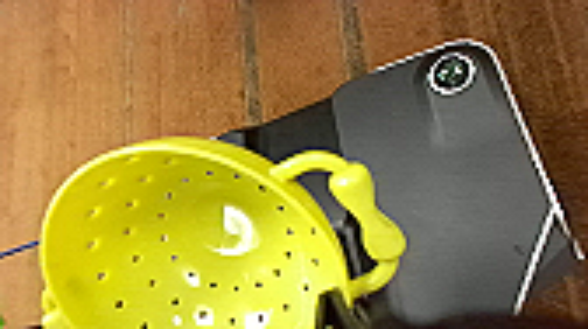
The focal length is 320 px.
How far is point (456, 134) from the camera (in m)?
0.428
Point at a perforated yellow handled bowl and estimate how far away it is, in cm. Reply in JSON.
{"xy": [145, 253], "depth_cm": 16.2}
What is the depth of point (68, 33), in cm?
148.7
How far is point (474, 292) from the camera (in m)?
0.391
